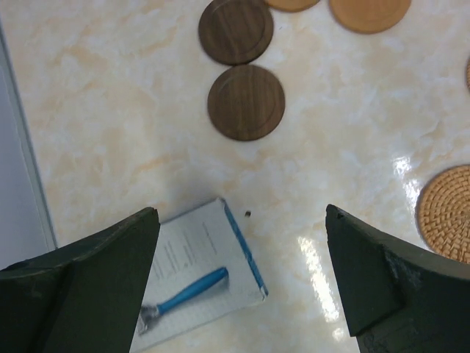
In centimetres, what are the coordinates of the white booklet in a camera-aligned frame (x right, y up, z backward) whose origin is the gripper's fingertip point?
(-3.8, -4.7, -14.9)
